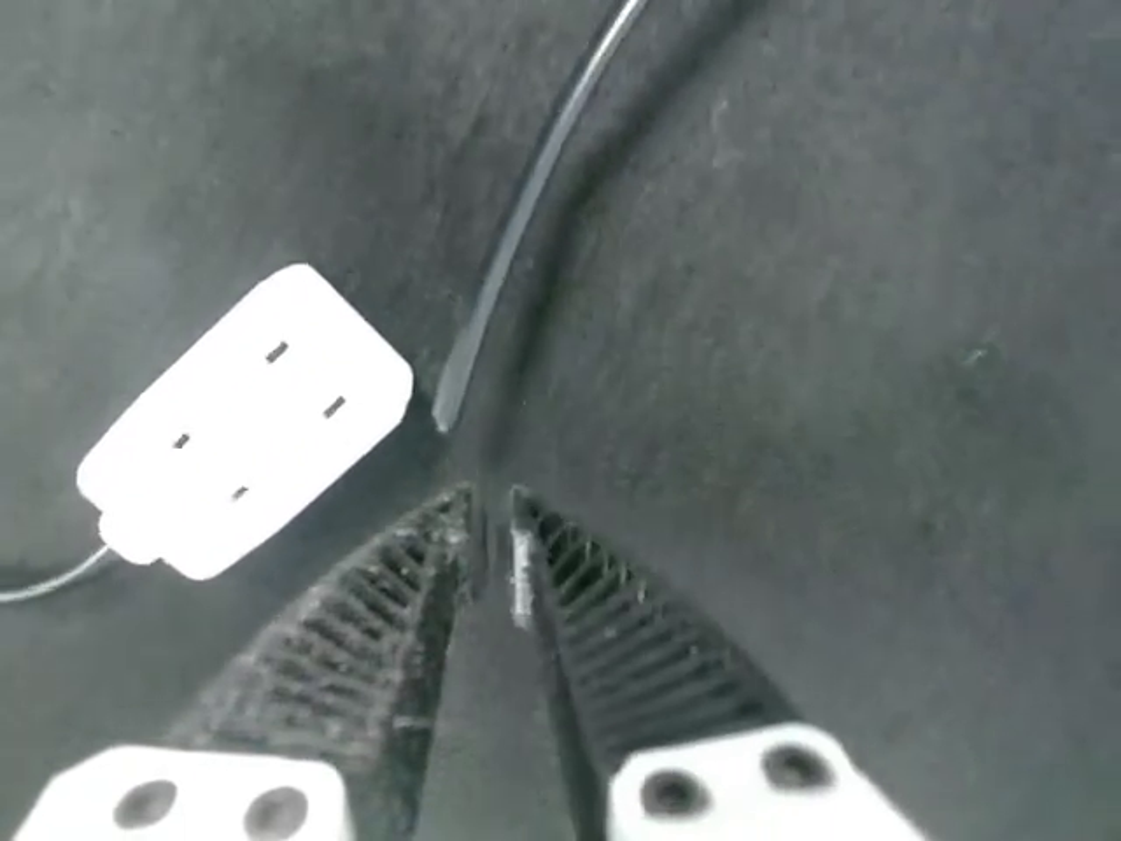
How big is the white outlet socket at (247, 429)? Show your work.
Real size ≈ 5.5 cm
Edge pixels: (117, 553), (363, 320)
Size in the image = √((363 − 117)² + (553 − 320)²) = 339 px
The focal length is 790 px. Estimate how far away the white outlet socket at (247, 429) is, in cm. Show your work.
Distance = focal length × real size / size in the image = 790 × 5.5 / 339 = 12.8 cm
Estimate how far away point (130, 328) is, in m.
0.139
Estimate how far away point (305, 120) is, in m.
0.132
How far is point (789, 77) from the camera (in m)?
0.131
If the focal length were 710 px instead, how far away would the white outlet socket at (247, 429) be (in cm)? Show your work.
Distance = focal length × real size / size in the image = 710 × 5.5 / 339 = 11.5 cm
